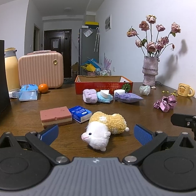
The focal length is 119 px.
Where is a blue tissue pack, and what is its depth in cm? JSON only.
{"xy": [80, 114], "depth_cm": 37.9}
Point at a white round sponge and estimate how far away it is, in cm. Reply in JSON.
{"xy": [119, 92], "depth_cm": 59.2}
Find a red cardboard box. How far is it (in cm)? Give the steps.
Position in the image: (103, 85)
Edges: (74, 84), (132, 85)
Apparent size = √((132 − 74)² + (85 − 84)²) = 58 px
Real size ≈ 32.7 cm
Distance = focal length × real size ÷ apparent size = 119 × 32.7 ÷ 58 = 67.1 cm
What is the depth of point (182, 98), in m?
0.616
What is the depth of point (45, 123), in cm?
32.8
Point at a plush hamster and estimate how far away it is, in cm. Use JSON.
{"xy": [105, 131], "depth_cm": 26.6}
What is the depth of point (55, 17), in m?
3.732
